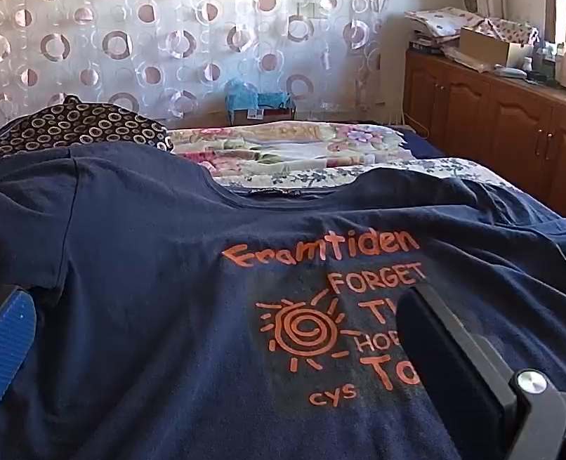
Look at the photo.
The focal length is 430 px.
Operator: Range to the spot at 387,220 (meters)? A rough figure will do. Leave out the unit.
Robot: 0.4
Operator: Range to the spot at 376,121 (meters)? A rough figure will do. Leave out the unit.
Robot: 2.4
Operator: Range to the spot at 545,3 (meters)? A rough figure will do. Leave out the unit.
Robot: 1.6
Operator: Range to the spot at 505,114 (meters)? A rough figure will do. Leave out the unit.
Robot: 1.6
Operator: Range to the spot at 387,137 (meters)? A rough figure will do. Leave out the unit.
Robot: 1.6
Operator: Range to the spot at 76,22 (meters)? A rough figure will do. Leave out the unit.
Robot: 1.8
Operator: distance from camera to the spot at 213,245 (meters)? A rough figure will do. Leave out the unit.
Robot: 0.4
